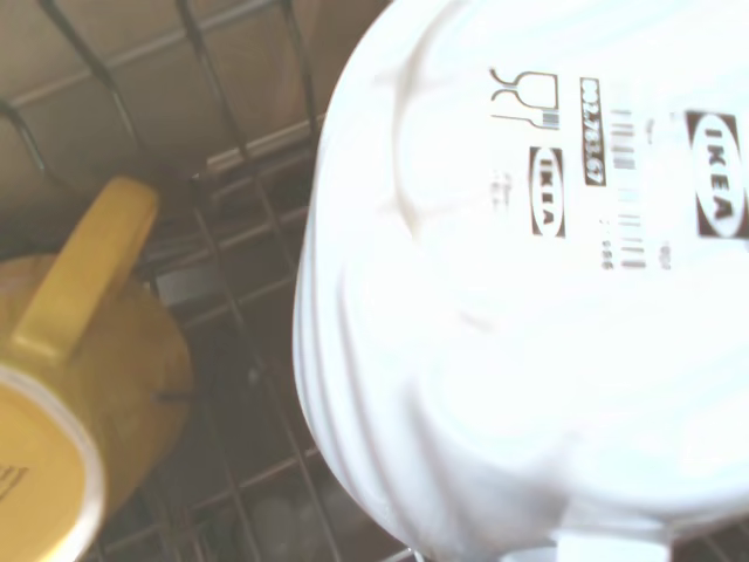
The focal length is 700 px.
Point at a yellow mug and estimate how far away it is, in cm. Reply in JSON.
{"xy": [71, 398], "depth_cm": 22.1}
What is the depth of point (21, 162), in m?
0.26
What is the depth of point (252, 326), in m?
0.35
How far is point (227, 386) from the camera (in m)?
0.34
